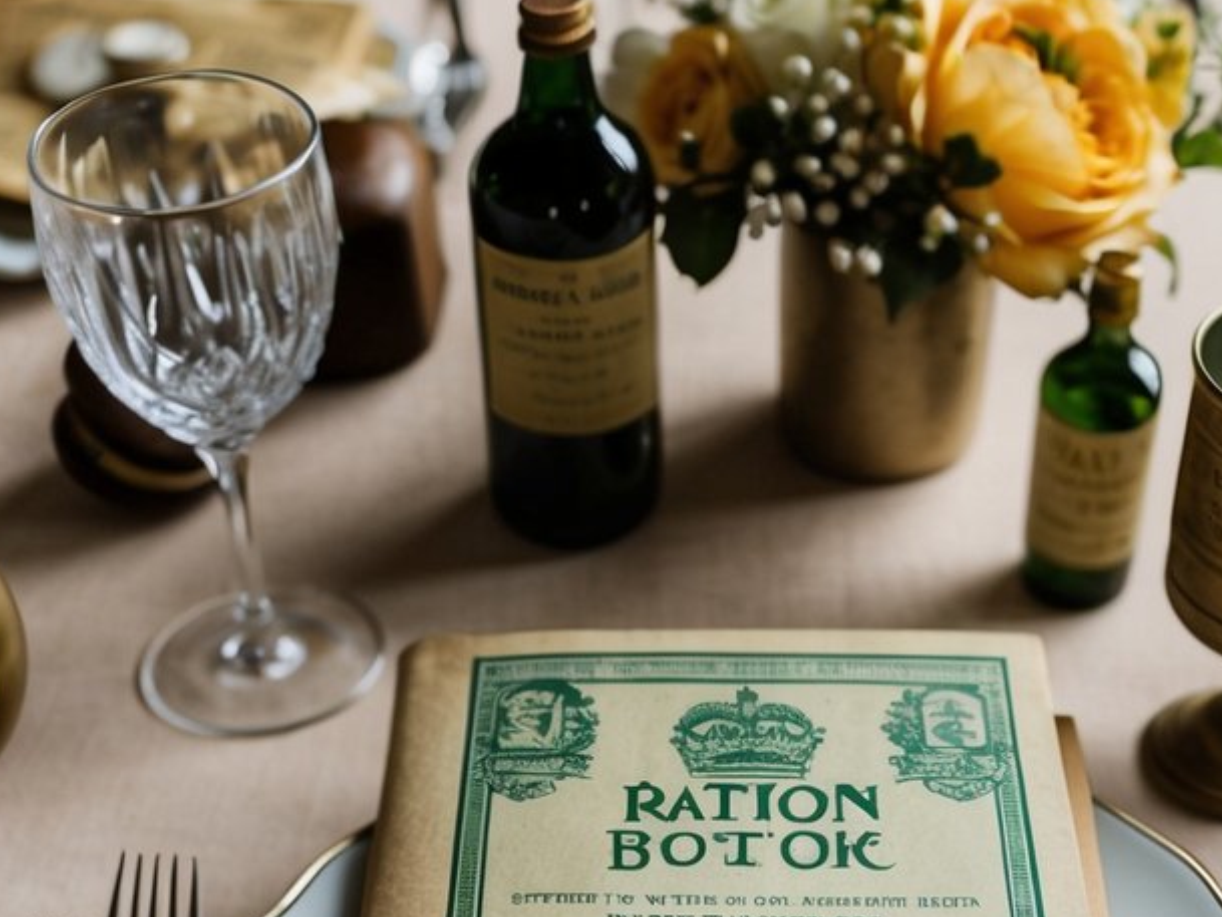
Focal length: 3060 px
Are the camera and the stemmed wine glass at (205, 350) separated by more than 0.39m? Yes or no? Yes
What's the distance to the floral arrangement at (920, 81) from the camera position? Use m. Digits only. 0.813
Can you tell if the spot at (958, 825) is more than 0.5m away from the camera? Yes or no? Yes
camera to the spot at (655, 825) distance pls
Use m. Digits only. 0.739
